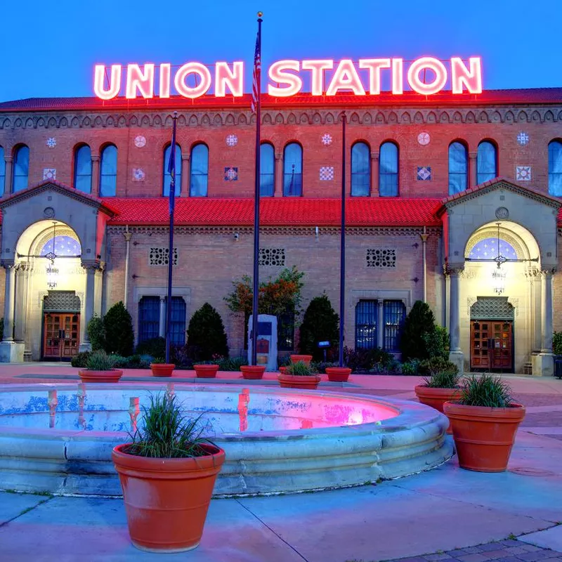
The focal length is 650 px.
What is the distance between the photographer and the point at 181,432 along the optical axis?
231 inches

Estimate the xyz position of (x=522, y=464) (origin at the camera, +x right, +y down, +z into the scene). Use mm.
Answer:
(3613, 2740, 9719)

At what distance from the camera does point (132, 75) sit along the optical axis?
40.5m

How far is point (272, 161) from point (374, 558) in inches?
1390

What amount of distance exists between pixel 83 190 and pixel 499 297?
82.4 ft

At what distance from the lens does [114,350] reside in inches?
1325

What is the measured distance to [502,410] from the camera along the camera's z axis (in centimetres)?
867

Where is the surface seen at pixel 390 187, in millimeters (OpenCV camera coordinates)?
(6531, -5530, 38562)

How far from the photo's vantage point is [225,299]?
33688mm

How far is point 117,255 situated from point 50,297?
4694 mm

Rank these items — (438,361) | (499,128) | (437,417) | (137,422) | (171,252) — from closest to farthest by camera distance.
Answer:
(437,417)
(137,422)
(438,361)
(171,252)
(499,128)

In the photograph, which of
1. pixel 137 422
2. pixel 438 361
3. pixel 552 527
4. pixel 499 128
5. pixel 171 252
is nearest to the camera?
pixel 552 527

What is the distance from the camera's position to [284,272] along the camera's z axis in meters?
33.2

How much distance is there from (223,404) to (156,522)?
8.55 metres

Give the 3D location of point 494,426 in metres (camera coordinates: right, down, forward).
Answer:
(2.88, 1.97, 8.76)

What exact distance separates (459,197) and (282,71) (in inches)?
558

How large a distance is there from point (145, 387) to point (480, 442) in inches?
307

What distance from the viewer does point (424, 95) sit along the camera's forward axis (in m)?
38.8

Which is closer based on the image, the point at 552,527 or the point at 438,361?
the point at 552,527

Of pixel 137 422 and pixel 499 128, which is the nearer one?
pixel 137 422

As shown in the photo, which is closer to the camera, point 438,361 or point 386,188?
point 438,361

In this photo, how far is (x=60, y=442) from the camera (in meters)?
7.01

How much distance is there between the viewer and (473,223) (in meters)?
32.1
